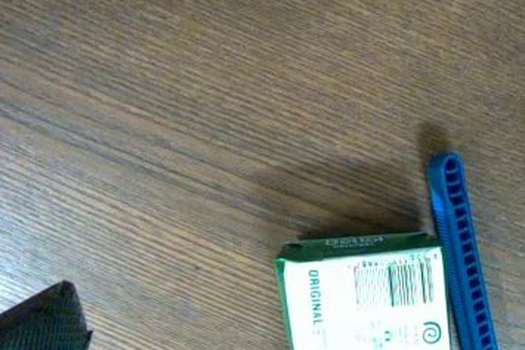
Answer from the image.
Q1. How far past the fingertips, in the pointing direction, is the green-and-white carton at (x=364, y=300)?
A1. 4.5 centimeters

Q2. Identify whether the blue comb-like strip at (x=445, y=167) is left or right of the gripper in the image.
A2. right

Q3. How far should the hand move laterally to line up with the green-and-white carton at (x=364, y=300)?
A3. right 1.5 centimeters

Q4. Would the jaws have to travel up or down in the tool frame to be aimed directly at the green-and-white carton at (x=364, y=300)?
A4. down

